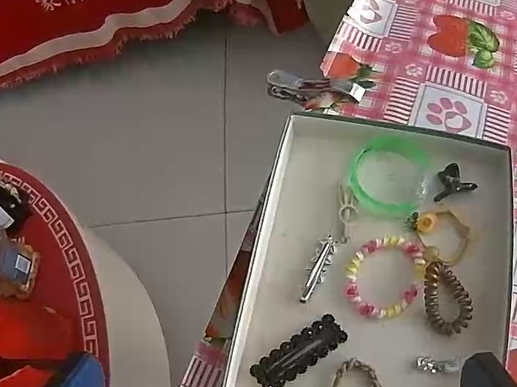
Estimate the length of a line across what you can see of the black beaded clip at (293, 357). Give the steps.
Actual size ≈ 7.9 cm
Opposite edges: (258, 383), (338, 324)
Size in the image = √((338 - 258)² + (383 - 324)²) = 99 px
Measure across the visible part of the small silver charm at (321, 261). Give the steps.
Actual size ≈ 6.1 cm
Opposite edges: (306, 301), (332, 235)
Size in the image = √((332 - 306)² + (301 - 235)²) = 71 px
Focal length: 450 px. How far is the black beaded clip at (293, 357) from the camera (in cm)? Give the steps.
Distance = focal length · actual size / size in the image = 450 · 7.9 / 99 = 35.9 cm
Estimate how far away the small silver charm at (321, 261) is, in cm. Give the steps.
Distance = focal length · actual size / size in the image = 450 · 6.1 / 71 = 38.7 cm
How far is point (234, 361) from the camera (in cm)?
33.7
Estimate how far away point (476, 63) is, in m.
0.45
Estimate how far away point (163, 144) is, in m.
1.10
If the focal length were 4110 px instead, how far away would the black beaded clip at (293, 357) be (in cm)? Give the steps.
Distance = focal length · actual size / size in the image = 4110 · 7.9 / 99 = 328.0 cm
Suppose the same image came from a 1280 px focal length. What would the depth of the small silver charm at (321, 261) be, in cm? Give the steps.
Distance = focal length · actual size / size in the image = 1280 · 6.1 / 71 = 110.0 cm
